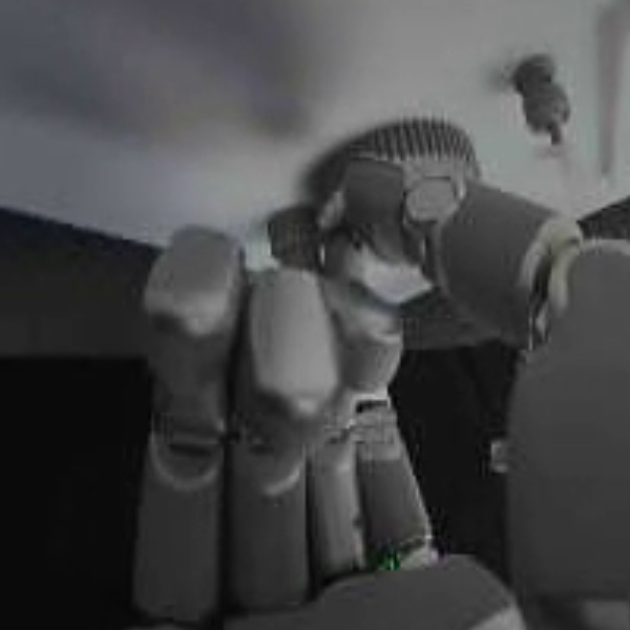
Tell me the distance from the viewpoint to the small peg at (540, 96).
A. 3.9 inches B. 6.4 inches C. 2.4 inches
A
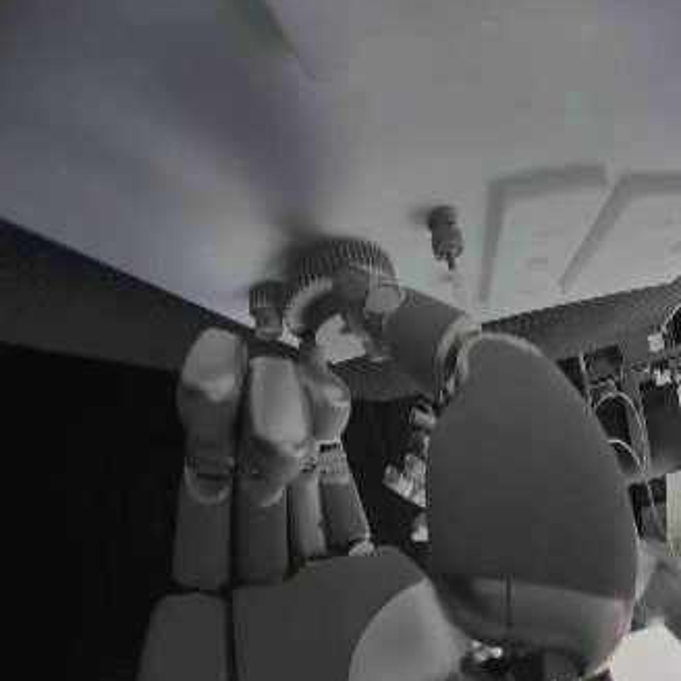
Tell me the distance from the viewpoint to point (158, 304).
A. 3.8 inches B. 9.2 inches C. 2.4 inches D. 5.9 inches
D
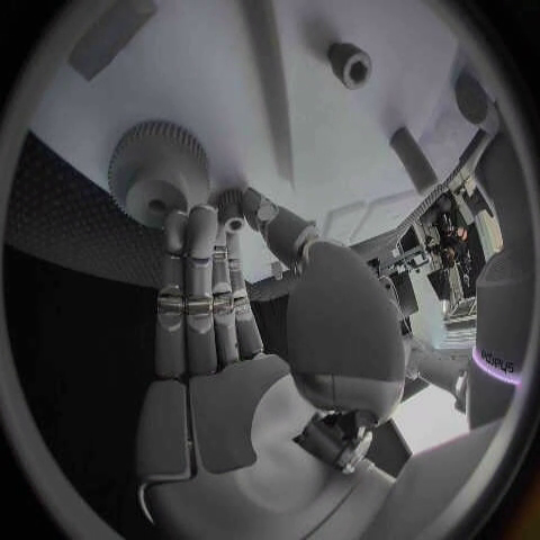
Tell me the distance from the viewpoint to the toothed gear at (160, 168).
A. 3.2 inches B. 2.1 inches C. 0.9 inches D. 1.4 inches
B
